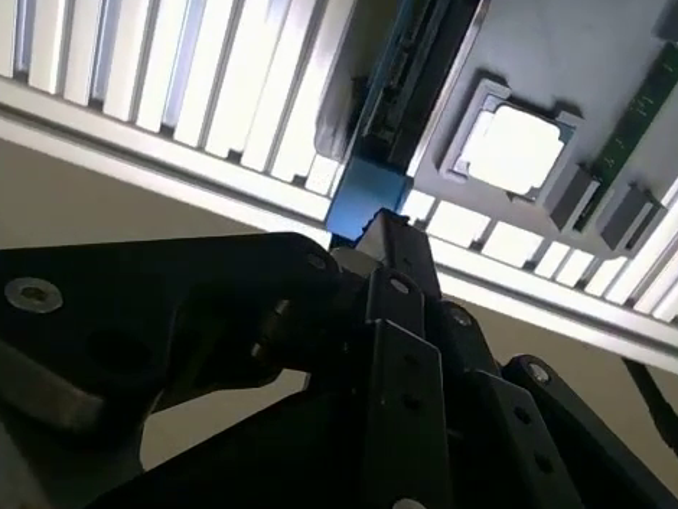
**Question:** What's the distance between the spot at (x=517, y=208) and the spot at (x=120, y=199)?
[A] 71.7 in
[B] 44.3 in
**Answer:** B

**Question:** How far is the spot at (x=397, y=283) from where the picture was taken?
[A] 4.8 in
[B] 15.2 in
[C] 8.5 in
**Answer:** A

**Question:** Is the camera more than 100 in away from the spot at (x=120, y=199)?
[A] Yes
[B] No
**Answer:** B

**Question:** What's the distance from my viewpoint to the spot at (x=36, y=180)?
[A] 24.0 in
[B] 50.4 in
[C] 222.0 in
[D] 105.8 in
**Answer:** B

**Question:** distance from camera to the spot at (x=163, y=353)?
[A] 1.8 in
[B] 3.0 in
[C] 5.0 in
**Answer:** B

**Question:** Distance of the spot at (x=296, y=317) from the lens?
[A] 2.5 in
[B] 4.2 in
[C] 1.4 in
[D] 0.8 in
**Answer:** B

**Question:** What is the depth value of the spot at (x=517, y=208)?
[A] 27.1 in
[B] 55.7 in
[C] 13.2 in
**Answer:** C

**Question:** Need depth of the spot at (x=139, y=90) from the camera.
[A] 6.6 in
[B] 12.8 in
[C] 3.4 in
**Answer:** B

